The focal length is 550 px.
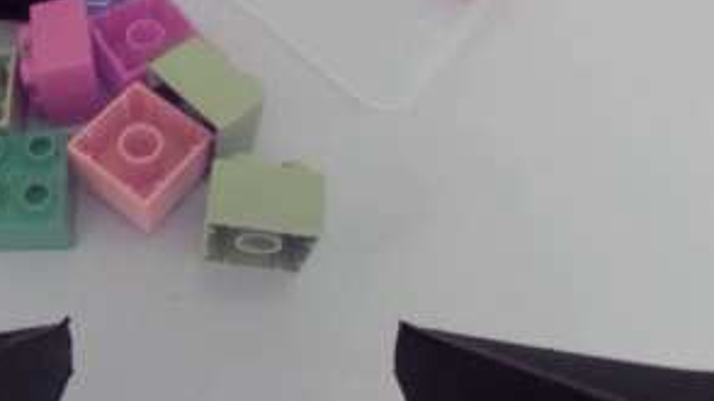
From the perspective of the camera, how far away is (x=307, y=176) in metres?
0.151

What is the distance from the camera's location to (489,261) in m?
0.193

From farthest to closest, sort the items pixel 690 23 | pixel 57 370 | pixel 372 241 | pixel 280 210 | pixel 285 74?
pixel 690 23, pixel 285 74, pixel 372 241, pixel 280 210, pixel 57 370

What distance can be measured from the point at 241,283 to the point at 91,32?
0.314 ft

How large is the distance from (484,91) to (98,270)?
169mm

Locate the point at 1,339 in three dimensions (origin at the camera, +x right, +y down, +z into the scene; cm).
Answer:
(-5.4, 2.2, 7.1)

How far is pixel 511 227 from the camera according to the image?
0.203 m

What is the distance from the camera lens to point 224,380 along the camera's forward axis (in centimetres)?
14.9

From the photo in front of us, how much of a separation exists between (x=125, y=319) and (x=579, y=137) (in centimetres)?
20.1

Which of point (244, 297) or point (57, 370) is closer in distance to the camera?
point (57, 370)

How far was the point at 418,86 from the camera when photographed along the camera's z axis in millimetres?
221

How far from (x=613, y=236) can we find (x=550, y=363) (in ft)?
0.559

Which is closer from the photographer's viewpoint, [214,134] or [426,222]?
[214,134]

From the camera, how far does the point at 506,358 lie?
0.245 feet

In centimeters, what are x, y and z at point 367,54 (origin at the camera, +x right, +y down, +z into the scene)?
(0.6, -5.9, 22.1)

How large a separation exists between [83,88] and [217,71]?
0.044 m

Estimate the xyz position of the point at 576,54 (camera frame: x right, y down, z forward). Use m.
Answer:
(0.117, -0.074, 0.266)

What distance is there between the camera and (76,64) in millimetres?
147

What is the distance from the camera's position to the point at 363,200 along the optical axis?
0.189 metres

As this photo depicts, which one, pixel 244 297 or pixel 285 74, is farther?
pixel 285 74

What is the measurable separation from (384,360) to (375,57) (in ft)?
0.396

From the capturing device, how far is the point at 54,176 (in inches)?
5.54

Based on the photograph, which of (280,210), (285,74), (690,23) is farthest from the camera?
(690,23)
